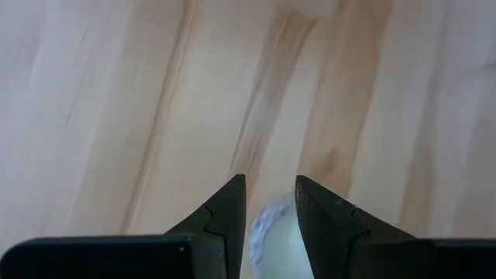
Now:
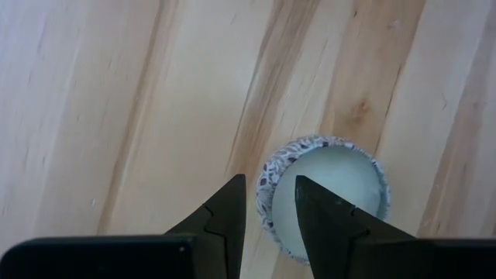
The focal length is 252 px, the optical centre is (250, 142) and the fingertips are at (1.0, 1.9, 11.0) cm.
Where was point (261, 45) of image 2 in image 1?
[249, 101]
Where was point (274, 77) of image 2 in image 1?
[260, 130]
